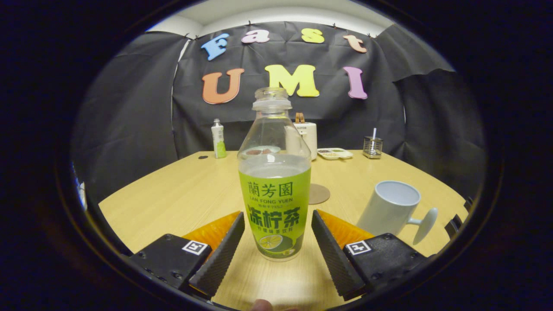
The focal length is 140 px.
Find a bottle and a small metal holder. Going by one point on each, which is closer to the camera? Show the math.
Bottle: pixel (273, 152), depth ~ 9.8 cm
Small metal holder: pixel (371, 144), depth ~ 54.6 cm
Comparison: 9.8 < 54.6
Closer to the camera: bottle
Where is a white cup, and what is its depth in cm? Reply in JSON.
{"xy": [394, 195], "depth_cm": 13.5}
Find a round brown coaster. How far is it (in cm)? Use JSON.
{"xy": [319, 193], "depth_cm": 28.7}
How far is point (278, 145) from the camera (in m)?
0.099
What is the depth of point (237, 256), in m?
0.128
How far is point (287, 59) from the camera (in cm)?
70.7
